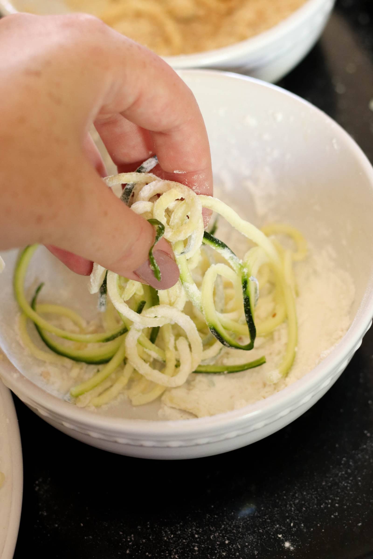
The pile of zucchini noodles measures 14.5 cm across.
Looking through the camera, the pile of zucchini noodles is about 37.6 cm away.
